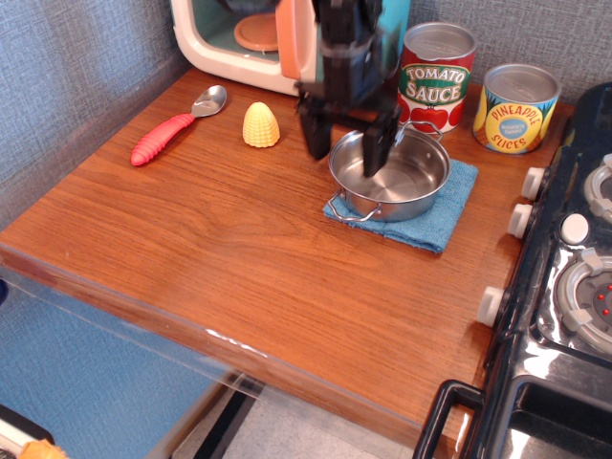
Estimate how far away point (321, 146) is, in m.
0.521
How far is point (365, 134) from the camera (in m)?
0.465
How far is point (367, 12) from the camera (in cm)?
42.0
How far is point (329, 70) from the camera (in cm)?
45.6
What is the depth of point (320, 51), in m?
0.442
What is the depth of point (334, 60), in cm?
44.8
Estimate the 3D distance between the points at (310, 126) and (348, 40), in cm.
8.9
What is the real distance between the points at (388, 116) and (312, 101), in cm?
7.0
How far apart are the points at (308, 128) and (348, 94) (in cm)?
5.8
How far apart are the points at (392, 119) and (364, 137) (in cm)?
2.7
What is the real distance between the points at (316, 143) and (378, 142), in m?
0.069
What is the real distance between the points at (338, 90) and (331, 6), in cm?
6.6
